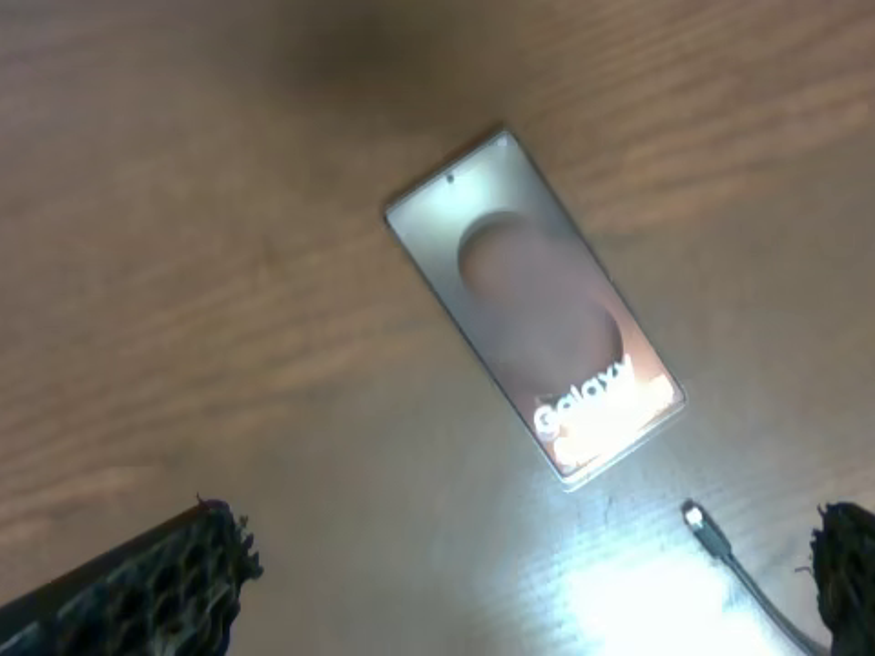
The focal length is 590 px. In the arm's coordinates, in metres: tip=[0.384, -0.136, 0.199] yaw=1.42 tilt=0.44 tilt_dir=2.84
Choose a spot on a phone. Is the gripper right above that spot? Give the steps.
Phone: at (483, 226)
Where the gripper would land: (490, 388)
Error right in the picture ≈ -0.004 m
Error up in the picture ≈ 0.081 m
Picture right, in the arm's axes = (cos(yaw), sin(yaw)) = (cos(1.42), sin(1.42)) = (0.150, 0.989)
Picture up, in the arm's axes = (-sin(yaw), cos(yaw)) = (-0.989, 0.150)
Move = error right × picture right + error up × picture up = -0.004 × (0.150, 0.989) + 0.081 × (-0.989, 0.150) = (-0.081, 0.008) m
Target = tip + move = (0.384, -0.136) + (-0.081, 0.008) = (0.303, -0.128) m
Length of the move = √((-0.081)² + 0.008²) = 0.081 m
Lined up (within 0.02 m)? 0.081 ≥ 0.02, so no
